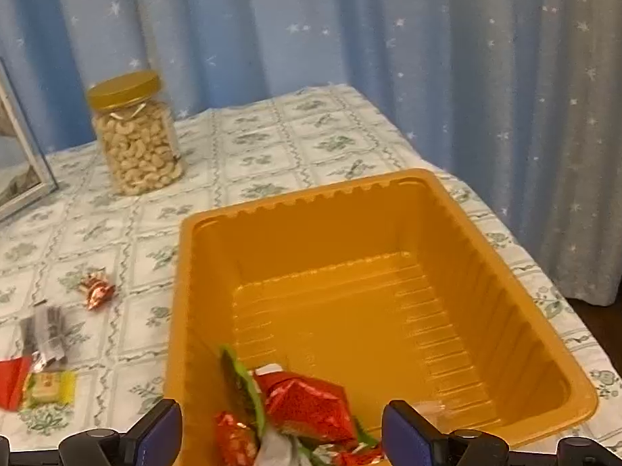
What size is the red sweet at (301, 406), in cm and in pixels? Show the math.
True span ≈ 5.1 cm
Edges: (264, 397), (353, 419)
Span in the image = sqrt((353 - 264)^2 + (419 - 397)^2) = 92 px
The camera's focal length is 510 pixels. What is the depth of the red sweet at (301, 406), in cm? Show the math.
Distance = focal length * true span / span in the image = 510 * 5.1 / 92 = 28.3 cm
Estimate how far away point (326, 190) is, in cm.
40.8
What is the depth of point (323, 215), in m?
0.413
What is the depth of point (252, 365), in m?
0.358
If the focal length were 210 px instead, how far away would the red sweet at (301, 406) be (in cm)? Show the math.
Distance = focal length * true span / span in the image = 210 * 5.1 / 92 = 11.6 cm
